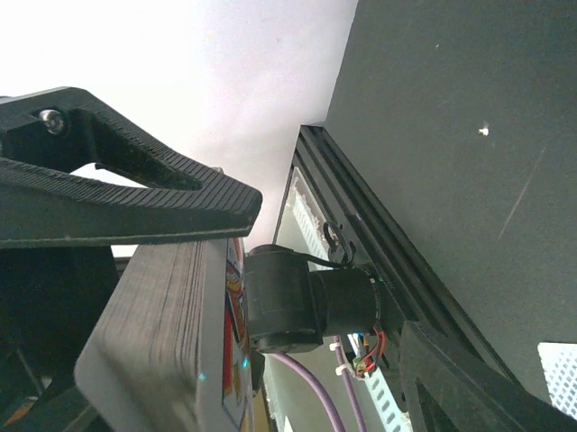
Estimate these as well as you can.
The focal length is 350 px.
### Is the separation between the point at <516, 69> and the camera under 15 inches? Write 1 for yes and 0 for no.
1

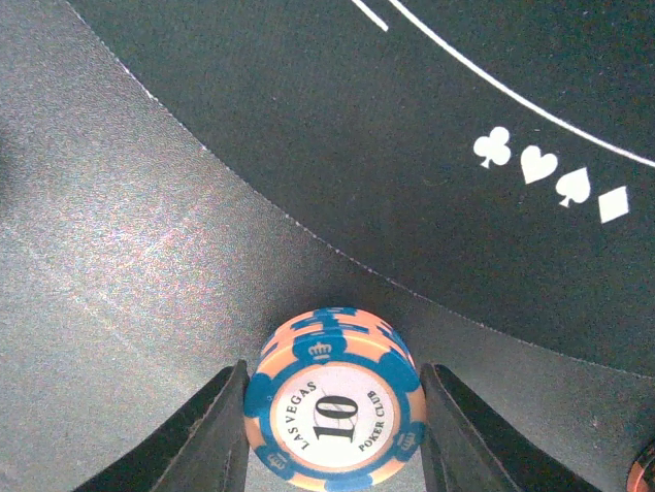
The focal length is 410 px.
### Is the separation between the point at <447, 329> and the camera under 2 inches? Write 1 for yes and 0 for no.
0

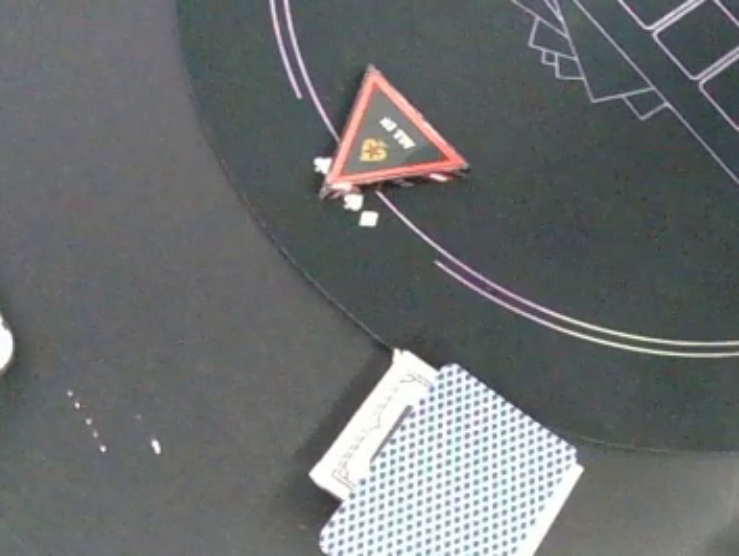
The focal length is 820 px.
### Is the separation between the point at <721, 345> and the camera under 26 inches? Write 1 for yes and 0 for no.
1

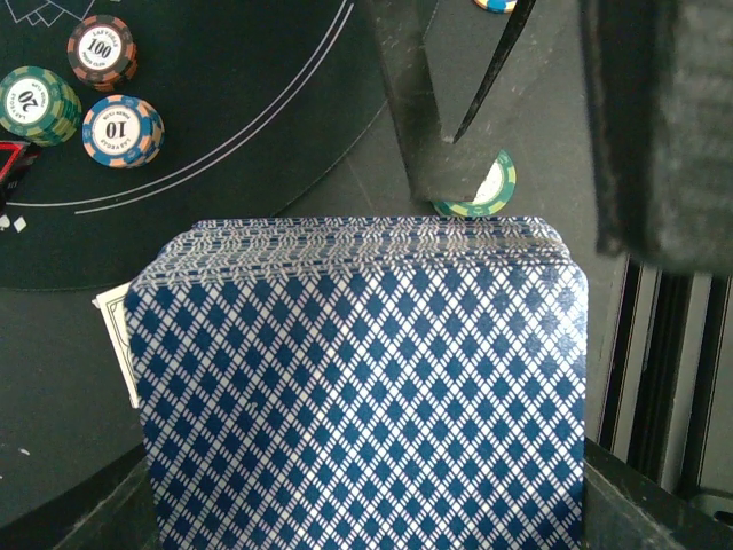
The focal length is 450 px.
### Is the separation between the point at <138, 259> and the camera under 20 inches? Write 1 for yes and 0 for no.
1

